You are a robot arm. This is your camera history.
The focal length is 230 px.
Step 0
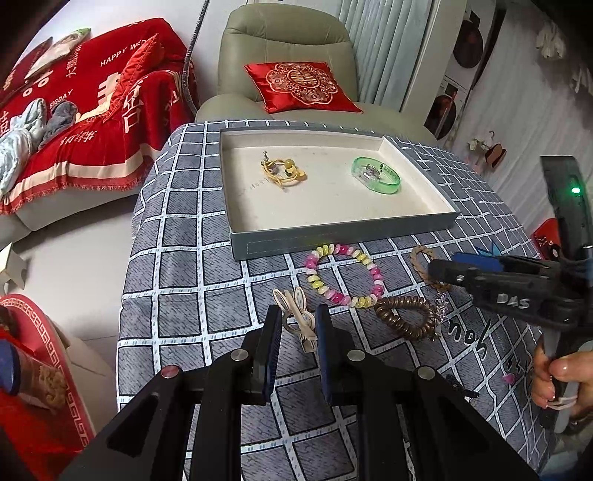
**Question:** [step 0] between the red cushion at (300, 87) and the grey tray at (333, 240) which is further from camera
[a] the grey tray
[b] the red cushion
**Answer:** [b] the red cushion

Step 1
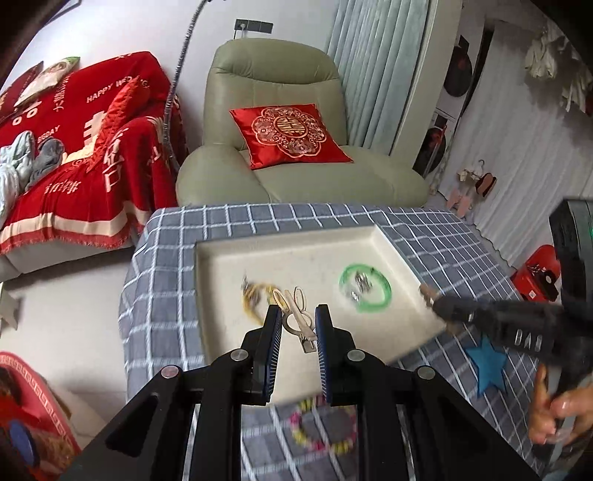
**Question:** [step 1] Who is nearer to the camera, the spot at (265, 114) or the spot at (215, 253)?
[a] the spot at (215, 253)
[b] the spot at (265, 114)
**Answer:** [a] the spot at (215, 253)

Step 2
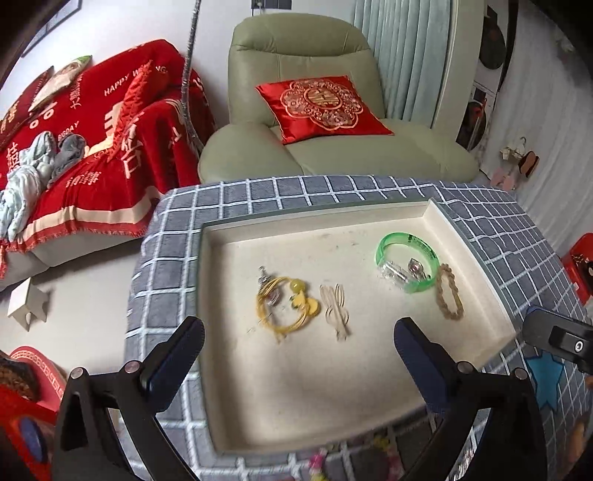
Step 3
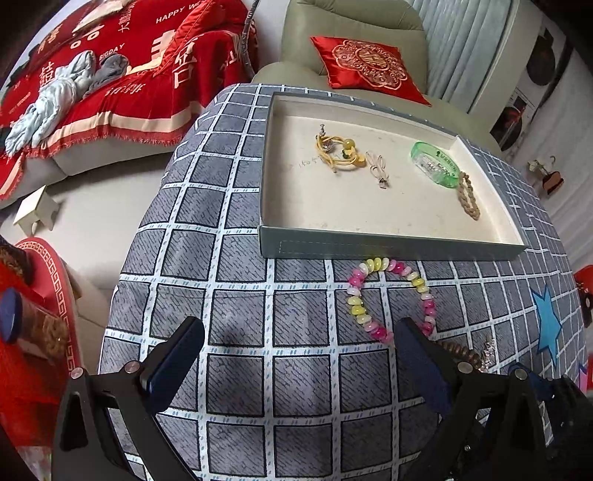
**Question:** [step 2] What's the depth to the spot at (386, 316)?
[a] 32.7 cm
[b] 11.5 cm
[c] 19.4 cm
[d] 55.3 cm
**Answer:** [c] 19.4 cm

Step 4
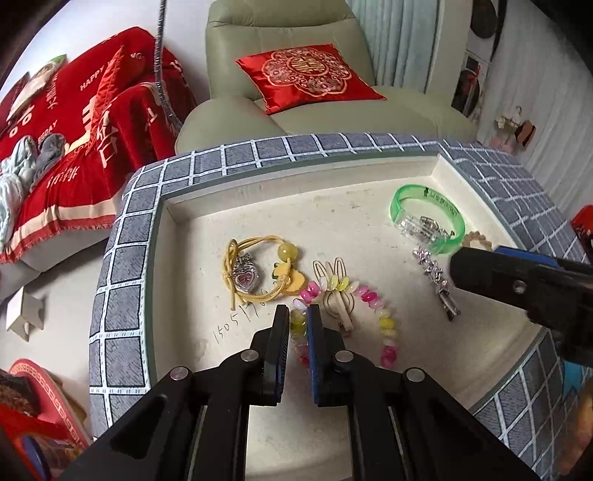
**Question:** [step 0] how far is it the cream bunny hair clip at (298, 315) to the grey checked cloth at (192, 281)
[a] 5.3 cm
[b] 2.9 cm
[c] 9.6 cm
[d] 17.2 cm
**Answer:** [c] 9.6 cm

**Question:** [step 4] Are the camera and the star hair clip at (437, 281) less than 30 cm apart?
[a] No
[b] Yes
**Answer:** [b] Yes

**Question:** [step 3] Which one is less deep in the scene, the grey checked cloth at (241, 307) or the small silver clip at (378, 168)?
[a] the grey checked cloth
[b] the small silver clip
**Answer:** [a] the grey checked cloth

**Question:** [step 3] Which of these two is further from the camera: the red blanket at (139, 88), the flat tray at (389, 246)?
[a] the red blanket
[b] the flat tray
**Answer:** [a] the red blanket

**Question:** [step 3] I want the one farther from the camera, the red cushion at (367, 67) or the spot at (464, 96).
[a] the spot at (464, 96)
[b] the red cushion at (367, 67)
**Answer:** [a] the spot at (464, 96)

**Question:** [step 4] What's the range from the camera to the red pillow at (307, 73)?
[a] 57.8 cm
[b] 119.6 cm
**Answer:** [a] 57.8 cm

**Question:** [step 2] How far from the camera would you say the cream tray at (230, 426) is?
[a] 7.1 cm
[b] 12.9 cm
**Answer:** [b] 12.9 cm

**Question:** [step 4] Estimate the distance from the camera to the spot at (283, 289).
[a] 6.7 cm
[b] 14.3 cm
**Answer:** [b] 14.3 cm

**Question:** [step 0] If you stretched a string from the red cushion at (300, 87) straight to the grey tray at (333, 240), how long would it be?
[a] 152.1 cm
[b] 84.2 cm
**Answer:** [b] 84.2 cm

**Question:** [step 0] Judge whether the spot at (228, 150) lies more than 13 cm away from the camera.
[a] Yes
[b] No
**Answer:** [a] Yes

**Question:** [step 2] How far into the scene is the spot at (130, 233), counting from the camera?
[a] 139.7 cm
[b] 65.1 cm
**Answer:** [b] 65.1 cm

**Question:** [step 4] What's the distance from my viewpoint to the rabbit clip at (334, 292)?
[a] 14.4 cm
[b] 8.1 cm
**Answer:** [a] 14.4 cm

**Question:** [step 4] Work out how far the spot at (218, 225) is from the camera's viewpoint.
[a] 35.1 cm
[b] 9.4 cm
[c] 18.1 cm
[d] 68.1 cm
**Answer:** [c] 18.1 cm

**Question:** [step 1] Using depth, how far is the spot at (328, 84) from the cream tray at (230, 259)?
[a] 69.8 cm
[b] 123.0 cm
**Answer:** [b] 123.0 cm

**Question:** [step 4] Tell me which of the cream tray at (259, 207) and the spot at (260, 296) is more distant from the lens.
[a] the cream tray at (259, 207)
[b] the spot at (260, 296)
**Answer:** [a] the cream tray at (259, 207)

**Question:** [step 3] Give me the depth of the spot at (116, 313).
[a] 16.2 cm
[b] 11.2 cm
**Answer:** [b] 11.2 cm

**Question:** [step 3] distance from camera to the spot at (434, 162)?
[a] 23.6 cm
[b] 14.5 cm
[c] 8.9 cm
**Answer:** [a] 23.6 cm

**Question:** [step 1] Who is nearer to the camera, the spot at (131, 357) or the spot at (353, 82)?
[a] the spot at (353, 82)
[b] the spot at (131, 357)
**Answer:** [b] the spot at (131, 357)

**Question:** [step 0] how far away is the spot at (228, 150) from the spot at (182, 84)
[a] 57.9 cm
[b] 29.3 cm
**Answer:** [a] 57.9 cm

